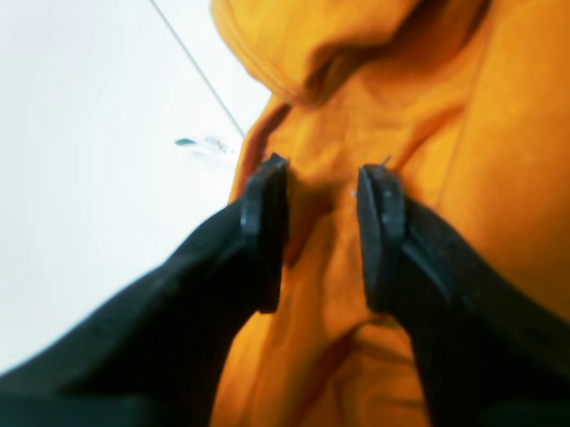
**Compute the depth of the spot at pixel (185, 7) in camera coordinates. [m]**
The camera is 0.16 metres from the spot at pixel (185, 7).

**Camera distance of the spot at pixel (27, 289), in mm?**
It's 184 millimetres away.

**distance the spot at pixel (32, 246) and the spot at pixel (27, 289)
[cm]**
Estimated: 2 centimetres.

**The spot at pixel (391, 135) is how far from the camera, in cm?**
Depth: 12 centimetres.

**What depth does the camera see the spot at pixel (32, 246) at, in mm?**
It's about 185 millimetres away.

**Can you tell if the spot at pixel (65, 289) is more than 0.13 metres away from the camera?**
Yes

